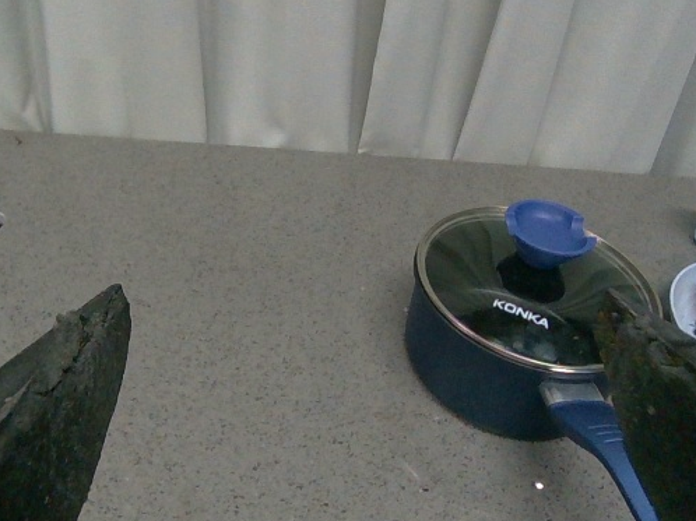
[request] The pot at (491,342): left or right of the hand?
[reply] Pretty sure it's right.
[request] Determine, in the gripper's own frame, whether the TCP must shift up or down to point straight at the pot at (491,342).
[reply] Move down.
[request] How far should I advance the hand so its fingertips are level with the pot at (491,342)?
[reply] About 18.2 centimetres, forward only.
